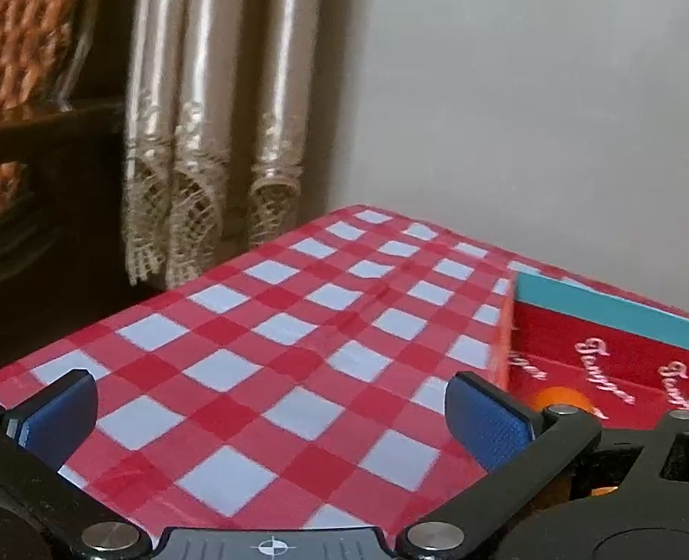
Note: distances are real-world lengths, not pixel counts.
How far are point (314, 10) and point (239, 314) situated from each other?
1.231ft

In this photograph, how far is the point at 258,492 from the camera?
0.730 feet

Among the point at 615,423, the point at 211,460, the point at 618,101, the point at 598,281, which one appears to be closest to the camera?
the point at 211,460

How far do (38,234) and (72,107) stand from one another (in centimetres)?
16.9

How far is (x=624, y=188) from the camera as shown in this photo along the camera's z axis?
1.702 ft

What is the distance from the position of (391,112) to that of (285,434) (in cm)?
44.8

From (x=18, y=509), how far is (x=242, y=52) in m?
0.567

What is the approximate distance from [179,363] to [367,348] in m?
0.114

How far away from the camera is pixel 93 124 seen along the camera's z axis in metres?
0.590

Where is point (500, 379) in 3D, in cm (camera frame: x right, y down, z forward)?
(6.9, 4.4, 23.6)

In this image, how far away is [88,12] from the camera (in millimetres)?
585

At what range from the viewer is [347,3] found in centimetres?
59.0

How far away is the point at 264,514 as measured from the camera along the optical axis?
21.2 cm

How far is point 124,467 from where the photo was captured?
215 millimetres

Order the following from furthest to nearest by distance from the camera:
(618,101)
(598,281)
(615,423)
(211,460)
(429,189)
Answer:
1. (429,189)
2. (598,281)
3. (618,101)
4. (615,423)
5. (211,460)

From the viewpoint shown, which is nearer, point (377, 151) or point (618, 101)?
point (618, 101)

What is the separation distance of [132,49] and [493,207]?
45.0 cm

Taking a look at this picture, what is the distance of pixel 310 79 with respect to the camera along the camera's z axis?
23.15 inches

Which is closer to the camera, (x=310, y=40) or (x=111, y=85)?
(x=310, y=40)

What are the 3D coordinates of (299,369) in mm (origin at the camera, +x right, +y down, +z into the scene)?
(-25, 51, 310)

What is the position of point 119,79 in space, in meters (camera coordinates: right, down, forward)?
(-0.283, -0.254, 0.630)

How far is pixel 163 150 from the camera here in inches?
22.39
